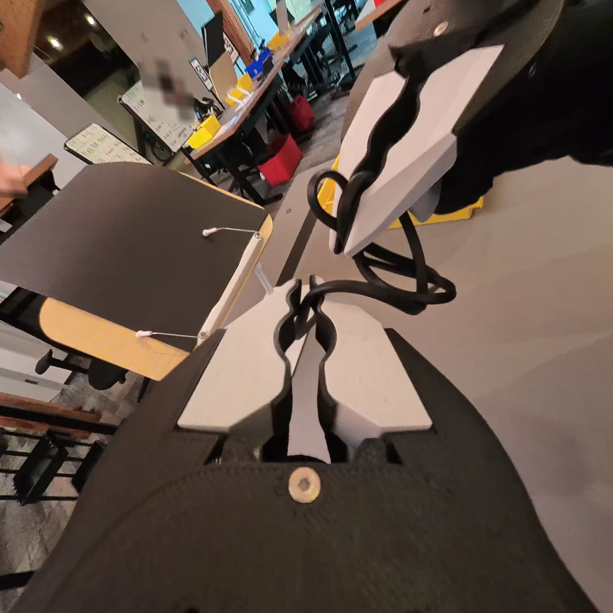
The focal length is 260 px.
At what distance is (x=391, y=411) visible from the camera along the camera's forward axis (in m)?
0.067

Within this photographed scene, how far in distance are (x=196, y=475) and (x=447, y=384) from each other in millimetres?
67

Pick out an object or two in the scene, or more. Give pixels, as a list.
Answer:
- coiled black cable (414, 293)
- yellow bin (458, 216)

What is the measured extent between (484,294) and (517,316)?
0.049 metres

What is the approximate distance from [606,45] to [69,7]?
27.938 ft

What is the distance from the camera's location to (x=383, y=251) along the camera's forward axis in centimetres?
13.7

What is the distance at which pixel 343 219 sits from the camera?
12.2 cm

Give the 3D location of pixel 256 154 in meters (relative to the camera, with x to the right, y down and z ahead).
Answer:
(-0.536, -1.640, 2.779)

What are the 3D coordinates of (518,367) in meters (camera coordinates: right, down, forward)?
(0.247, 0.071, 0.300)

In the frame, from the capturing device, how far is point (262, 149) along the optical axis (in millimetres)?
2780

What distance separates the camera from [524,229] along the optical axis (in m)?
0.379

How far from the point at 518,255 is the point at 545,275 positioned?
0.046m

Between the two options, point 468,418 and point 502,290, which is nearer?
point 468,418

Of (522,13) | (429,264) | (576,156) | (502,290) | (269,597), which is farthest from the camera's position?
(429,264)

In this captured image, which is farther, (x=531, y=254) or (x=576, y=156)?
(x=531, y=254)

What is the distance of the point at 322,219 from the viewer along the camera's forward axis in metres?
0.122

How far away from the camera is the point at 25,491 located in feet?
4.630

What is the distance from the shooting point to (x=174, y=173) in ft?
1.564
